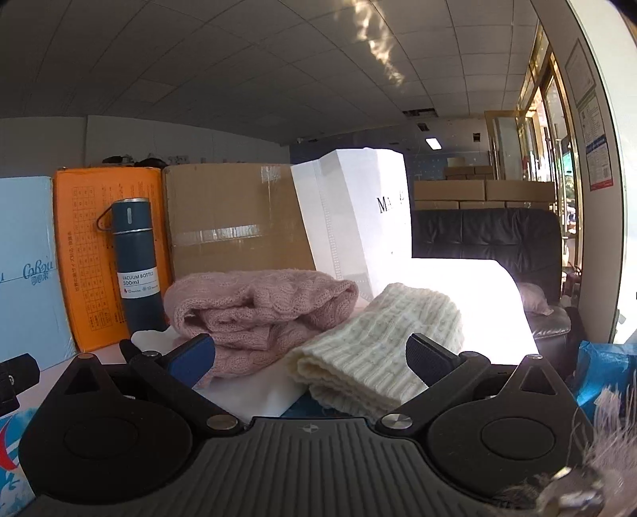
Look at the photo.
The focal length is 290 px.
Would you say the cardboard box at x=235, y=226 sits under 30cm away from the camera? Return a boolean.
false
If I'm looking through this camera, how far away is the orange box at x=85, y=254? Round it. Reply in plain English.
The distance between the camera and the orange box at x=85, y=254 comes out to 37cm.
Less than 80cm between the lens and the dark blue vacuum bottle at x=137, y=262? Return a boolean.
true
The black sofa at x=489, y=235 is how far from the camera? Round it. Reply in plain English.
Relative to the camera, the black sofa at x=489, y=235 sits at a depth of 150cm.
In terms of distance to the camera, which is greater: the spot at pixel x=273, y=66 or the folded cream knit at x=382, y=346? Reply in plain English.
Comparing the spot at pixel x=273, y=66 with the folded cream knit at x=382, y=346, the object at greater depth is the spot at pixel x=273, y=66.
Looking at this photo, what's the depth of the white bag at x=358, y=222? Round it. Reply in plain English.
The depth at the white bag at x=358, y=222 is 48cm.
